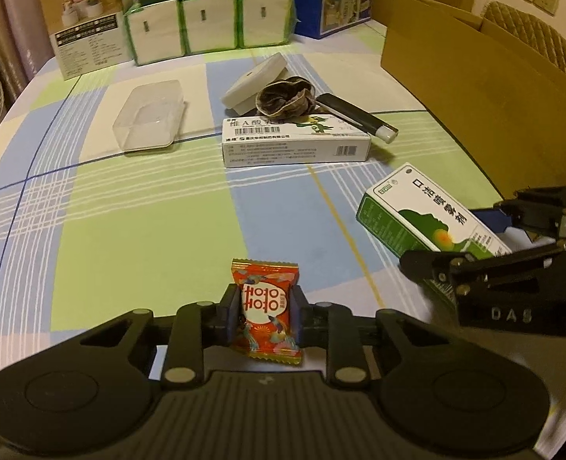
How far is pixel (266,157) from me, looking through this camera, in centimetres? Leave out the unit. 23.8
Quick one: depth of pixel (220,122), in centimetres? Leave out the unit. 27.5
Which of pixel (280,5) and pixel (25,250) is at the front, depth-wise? pixel (25,250)
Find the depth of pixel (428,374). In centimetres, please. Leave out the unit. 5.8
